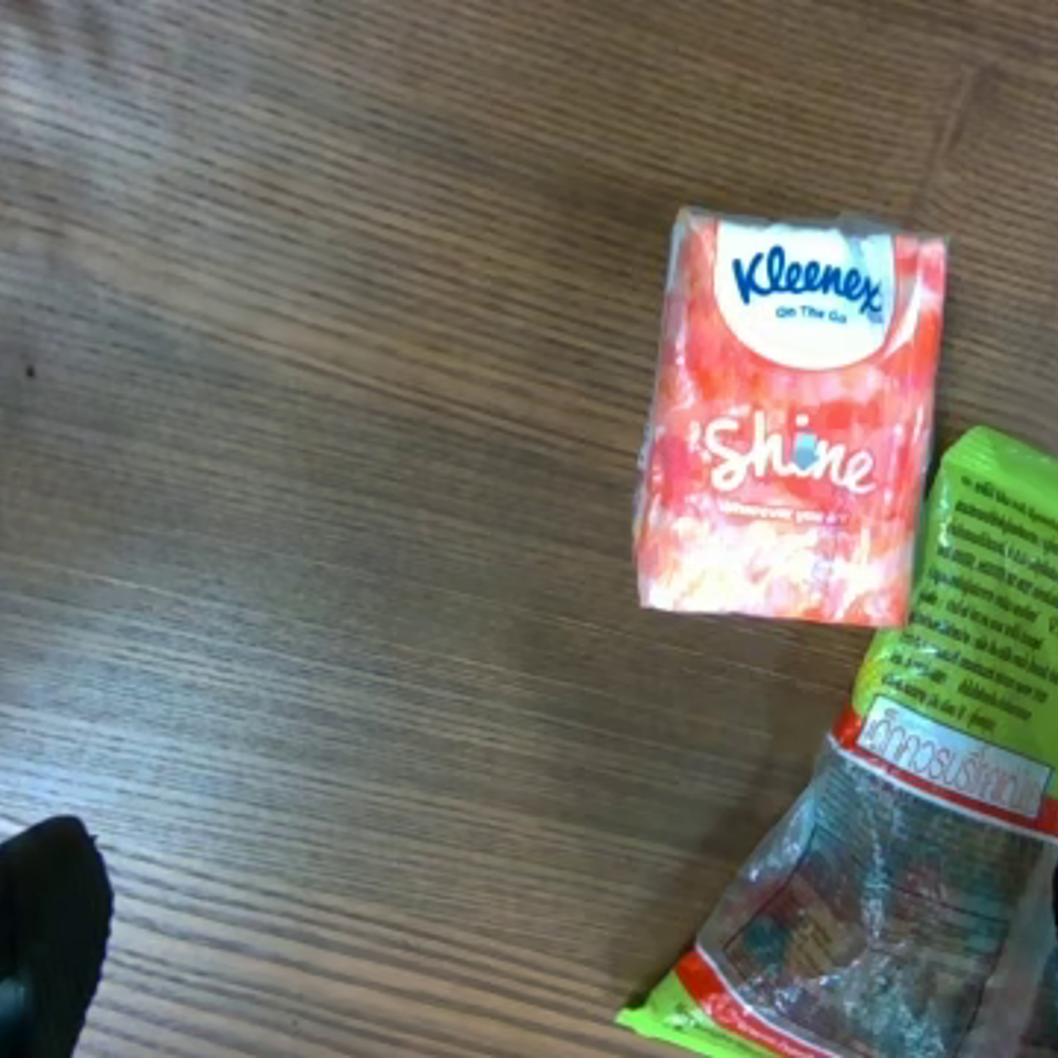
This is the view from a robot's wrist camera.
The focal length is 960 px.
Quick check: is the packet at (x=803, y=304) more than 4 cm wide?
yes
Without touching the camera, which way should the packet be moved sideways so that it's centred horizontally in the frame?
left
